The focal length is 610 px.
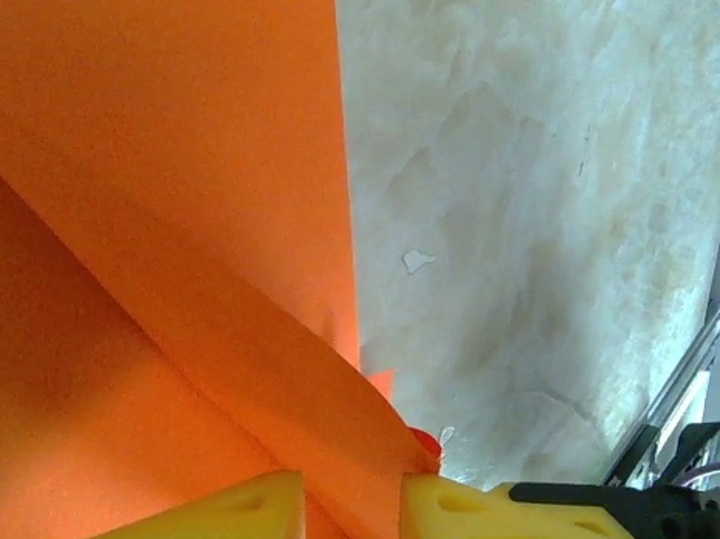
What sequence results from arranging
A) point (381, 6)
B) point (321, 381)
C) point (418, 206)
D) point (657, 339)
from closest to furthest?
point (321, 381) < point (381, 6) < point (418, 206) < point (657, 339)

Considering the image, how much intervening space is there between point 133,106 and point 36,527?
71 mm

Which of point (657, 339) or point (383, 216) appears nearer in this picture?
point (383, 216)

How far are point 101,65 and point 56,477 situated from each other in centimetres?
6.7

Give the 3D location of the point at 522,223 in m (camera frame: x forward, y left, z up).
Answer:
(0.220, -0.058, 0.016)

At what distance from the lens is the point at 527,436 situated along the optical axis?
0.27m

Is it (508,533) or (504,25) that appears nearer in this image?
(508,533)

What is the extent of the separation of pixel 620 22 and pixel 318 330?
194mm

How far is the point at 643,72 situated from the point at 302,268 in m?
0.23

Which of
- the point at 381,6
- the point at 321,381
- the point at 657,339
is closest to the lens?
the point at 321,381

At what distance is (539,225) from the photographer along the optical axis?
9.14 inches

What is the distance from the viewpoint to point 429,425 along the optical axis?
7.90 inches

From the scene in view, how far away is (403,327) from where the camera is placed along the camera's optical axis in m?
0.17

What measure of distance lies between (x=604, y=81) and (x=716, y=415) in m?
0.54

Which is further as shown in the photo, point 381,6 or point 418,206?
point 418,206

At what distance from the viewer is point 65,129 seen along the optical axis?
0.09 metres

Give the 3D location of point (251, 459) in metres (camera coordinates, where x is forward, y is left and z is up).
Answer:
(0.127, 0.023, -0.040)

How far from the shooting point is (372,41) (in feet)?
0.46

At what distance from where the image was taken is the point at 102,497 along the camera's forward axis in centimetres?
10.7

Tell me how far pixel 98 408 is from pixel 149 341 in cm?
1.4

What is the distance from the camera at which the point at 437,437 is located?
8.14 inches

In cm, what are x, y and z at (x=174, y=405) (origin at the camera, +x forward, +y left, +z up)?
(11.3, 3.5, -2.5)

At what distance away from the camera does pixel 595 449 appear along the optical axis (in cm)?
36.6
